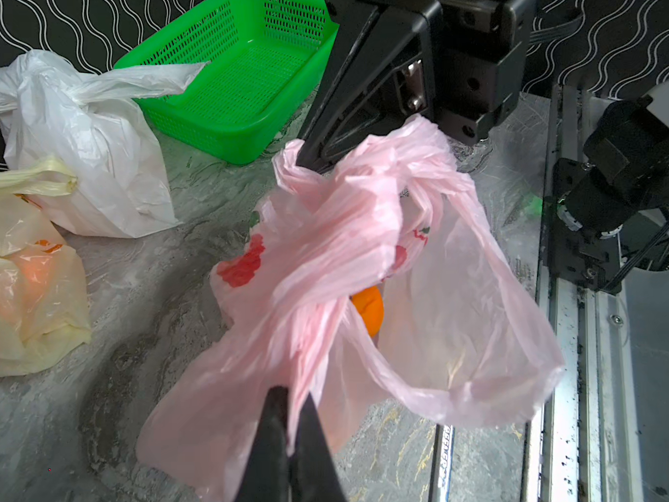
the spot at pixel (x=12, y=72) camera range (cm)	30.9
the spot at pixel (x=171, y=492) camera depth (cm)	28.8
the spot at pixel (x=78, y=240) depth value (cm)	39.5
the spot at pixel (x=577, y=111) camera distance (cm)	60.6
